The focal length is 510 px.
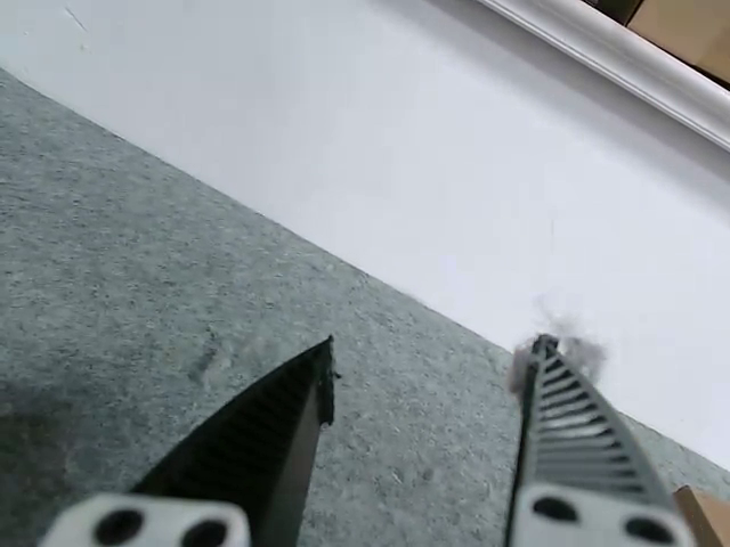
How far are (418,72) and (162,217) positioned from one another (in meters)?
0.229

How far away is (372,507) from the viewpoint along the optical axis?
26.7cm

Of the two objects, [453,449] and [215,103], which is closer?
[453,449]

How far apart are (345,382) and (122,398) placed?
0.137 meters

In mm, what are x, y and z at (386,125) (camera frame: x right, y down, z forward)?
(18, -123, 428)

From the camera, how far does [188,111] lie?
1.478 ft

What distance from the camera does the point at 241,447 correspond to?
3.65 inches

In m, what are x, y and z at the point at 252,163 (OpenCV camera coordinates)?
(-0.100, -0.099, 0.460)

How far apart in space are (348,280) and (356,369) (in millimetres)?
114

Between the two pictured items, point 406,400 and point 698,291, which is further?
point 698,291

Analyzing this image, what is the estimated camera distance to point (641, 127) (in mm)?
399

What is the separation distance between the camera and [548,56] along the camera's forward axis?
0.388 meters

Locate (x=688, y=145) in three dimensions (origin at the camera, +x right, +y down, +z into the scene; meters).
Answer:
(0.251, -0.100, 0.399)

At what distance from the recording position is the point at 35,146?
392 millimetres

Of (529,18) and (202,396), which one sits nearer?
(202,396)

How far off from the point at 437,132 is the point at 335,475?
280 mm

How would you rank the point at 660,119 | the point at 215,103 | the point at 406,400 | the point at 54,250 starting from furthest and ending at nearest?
the point at 215,103
the point at 660,119
the point at 406,400
the point at 54,250

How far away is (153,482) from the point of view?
82mm

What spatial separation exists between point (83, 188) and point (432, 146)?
10.65 inches

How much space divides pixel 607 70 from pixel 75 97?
1.459 ft

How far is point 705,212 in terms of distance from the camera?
1.371 feet

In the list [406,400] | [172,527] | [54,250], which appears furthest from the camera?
[406,400]

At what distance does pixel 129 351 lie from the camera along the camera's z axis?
0.901ft
